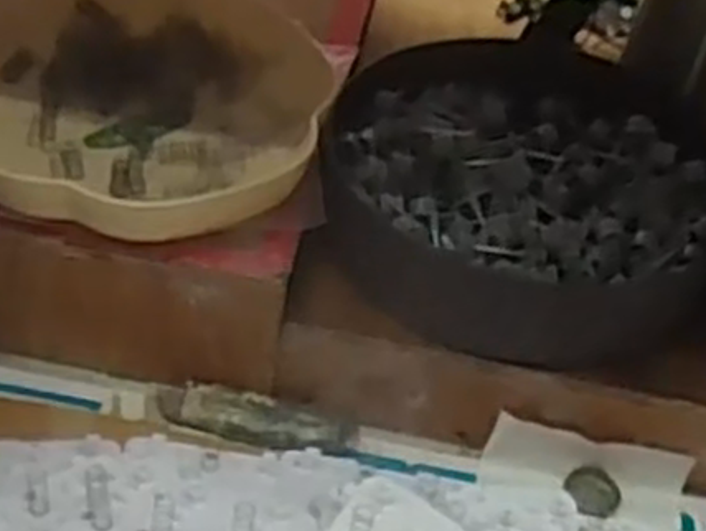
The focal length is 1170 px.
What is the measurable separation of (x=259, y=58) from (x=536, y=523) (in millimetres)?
288

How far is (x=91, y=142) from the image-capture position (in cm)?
60.1

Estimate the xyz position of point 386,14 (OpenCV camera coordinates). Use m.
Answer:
(0.022, -0.172, 0.817)

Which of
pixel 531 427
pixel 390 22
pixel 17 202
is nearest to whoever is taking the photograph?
pixel 17 202

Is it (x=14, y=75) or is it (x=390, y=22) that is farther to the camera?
(x=390, y=22)

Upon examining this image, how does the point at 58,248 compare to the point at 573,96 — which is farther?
the point at 573,96

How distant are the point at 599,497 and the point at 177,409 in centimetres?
21.7

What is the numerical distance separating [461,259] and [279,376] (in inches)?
4.44

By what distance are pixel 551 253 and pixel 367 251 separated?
97 mm

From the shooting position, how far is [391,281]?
0.575m

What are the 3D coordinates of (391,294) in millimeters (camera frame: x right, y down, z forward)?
(18, 14, 576)

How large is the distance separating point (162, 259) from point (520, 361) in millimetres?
181

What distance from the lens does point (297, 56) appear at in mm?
649

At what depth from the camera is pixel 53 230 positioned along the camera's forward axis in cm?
55.8

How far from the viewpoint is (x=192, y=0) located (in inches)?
26.18

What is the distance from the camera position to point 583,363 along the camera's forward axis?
57.6 cm

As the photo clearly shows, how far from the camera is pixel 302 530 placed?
1.566 ft

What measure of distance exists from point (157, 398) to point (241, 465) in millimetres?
68

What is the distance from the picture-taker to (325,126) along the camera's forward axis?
59.1cm

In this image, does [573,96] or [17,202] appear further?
[573,96]

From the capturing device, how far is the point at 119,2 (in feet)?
2.162

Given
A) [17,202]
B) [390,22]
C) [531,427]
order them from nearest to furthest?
[17,202] → [531,427] → [390,22]

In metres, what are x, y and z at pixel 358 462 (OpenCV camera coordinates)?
(0.003, 0.098, 0.580)
